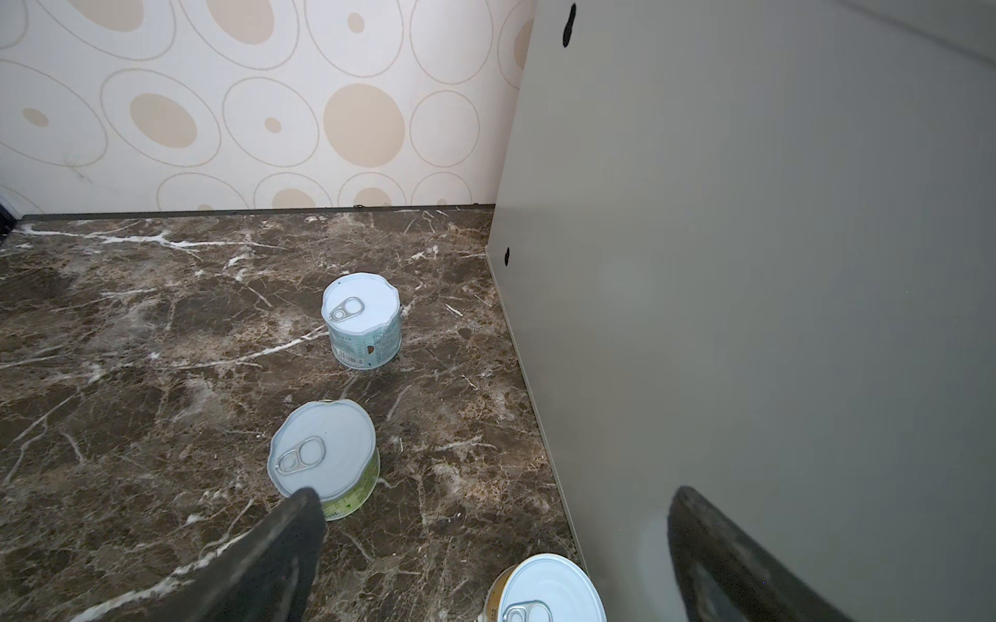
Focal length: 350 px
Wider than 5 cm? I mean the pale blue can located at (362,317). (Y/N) Y
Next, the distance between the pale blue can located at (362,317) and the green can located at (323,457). 12.4 cm
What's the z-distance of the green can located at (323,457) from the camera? 26.2 cm
